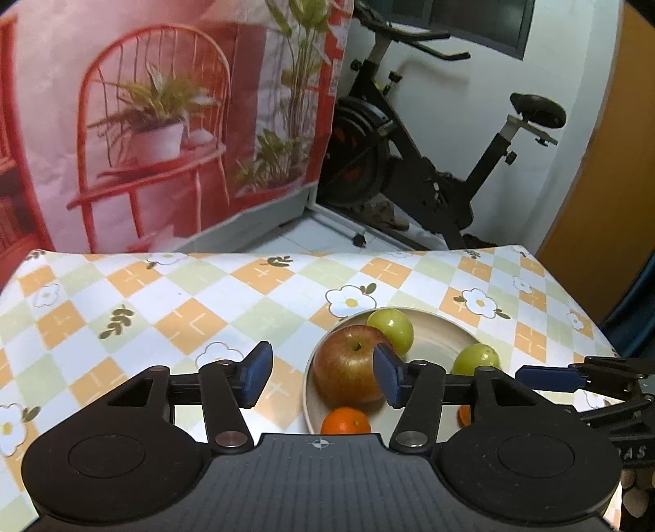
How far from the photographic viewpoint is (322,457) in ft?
0.171

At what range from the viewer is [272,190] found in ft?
3.458

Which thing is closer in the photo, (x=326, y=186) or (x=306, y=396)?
(x=306, y=396)

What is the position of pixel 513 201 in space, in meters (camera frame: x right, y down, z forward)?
(0.869, -0.342, 1.163)

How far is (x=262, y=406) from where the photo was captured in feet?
0.762

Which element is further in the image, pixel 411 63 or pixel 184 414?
pixel 411 63

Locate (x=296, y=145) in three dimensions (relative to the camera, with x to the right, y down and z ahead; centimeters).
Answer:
(-8.9, -46.8, 102.0)

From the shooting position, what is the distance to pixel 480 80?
0.973 metres

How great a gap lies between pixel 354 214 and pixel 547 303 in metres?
1.072

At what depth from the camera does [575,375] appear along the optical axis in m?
0.156

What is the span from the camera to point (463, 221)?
1.119 metres

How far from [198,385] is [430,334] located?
263mm

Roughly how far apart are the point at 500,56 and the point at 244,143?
1.111m

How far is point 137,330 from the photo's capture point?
10.31 inches

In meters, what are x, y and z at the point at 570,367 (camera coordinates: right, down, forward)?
(0.186, 0.068, 0.165)

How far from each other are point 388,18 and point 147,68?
1.286m

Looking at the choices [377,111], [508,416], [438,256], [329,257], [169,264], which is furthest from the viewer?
[377,111]

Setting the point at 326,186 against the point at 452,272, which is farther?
the point at 326,186

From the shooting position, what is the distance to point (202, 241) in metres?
0.896

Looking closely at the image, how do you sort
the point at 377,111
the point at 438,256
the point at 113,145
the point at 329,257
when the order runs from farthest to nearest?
1. the point at 377,111
2. the point at 113,145
3. the point at 438,256
4. the point at 329,257

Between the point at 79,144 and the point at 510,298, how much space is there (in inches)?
32.30

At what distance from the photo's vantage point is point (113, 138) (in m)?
0.491

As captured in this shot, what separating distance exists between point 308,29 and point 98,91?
664 mm
